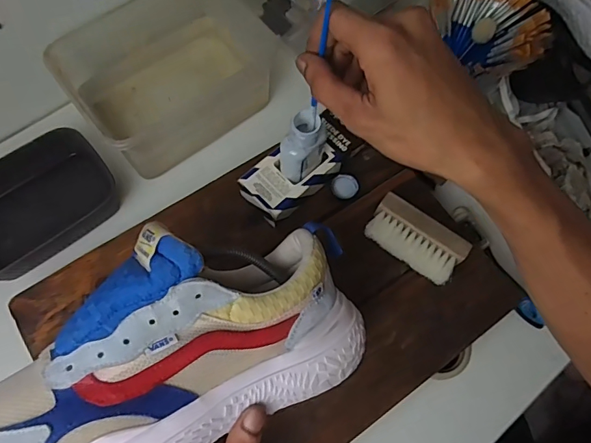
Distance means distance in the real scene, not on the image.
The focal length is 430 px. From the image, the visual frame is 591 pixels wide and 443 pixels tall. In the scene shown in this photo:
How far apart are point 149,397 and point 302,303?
0.392ft

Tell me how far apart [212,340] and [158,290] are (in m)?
0.048

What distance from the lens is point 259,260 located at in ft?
1.124

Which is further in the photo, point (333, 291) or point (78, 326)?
point (333, 291)

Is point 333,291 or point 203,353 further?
point 333,291

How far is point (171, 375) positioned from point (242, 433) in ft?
0.202

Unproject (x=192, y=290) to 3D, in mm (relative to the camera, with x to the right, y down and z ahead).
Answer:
(-67, 45, 282)

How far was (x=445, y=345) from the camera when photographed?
1.377 ft

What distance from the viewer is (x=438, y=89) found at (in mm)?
251

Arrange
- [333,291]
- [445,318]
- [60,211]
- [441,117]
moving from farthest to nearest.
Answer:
[60,211] > [445,318] > [333,291] > [441,117]

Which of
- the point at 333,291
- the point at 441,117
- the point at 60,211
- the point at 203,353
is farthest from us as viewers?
the point at 60,211

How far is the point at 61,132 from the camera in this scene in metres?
0.473

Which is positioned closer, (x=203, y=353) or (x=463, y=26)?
(x=203, y=353)

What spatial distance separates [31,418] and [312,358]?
17.6 cm

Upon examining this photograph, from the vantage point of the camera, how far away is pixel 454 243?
0.417 metres

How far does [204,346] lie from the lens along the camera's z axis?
285mm

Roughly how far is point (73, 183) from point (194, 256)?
29.3 cm

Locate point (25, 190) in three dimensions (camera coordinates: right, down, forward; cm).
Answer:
(-29.9, -3.4, 48.0)

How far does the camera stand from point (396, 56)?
24.2 centimetres

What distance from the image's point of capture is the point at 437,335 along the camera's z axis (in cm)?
42.2

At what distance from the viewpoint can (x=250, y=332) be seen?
0.984 feet

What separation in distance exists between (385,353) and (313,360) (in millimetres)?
125

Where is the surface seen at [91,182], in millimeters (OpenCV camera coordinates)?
(-235, -45, 499)
